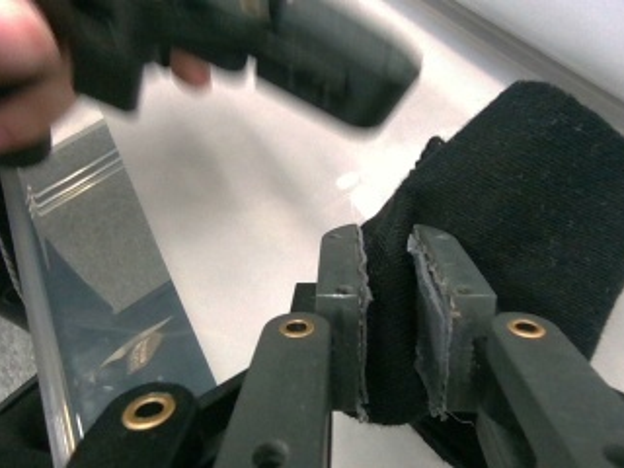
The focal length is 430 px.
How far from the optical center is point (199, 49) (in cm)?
9.8

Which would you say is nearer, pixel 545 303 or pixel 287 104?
pixel 545 303

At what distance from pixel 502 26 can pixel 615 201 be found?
14.8 cm

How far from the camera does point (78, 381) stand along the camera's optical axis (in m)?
0.15

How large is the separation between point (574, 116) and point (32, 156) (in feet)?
0.55

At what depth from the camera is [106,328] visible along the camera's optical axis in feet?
0.54

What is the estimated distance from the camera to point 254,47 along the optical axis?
104mm

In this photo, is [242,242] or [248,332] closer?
[248,332]

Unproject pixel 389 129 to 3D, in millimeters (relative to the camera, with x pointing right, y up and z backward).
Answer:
(34, 45, -181)

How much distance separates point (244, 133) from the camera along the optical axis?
0.20m

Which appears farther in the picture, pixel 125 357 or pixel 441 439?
pixel 125 357

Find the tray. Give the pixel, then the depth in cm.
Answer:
(258, 217), 17.4 cm

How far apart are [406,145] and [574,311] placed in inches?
4.38

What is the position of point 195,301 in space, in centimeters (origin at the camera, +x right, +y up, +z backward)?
(-4.2, -2.5, -16.1)

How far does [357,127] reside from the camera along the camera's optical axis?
0.391 feet

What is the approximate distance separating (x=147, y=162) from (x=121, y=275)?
0.196 feet

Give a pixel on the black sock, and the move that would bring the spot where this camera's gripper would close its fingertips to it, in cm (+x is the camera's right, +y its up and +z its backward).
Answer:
[543, 195], offset (2.6, 1.4, 3.3)

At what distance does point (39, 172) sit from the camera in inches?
8.68

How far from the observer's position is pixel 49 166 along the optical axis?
222 millimetres
